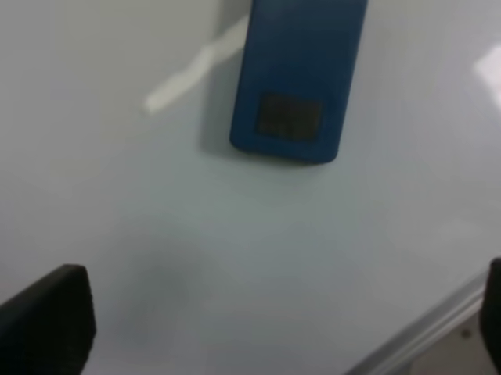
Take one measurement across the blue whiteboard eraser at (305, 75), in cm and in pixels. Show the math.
Physical size ≈ 5.2 cm
Edges: (241, 63), (350, 84)
Size in the image = √((350 − 241)² + (84 − 63)²) = 111 px
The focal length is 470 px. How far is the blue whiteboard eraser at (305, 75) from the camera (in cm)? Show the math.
Distance = focal length × physical size / size in the image = 470 × 5.2 / 111 = 22.0 cm
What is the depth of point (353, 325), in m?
0.259
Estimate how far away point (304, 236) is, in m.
0.255
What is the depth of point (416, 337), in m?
0.257
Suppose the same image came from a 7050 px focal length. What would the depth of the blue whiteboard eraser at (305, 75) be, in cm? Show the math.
Distance = focal length × physical size / size in the image = 7050 × 5.2 / 111 = 330.3 cm
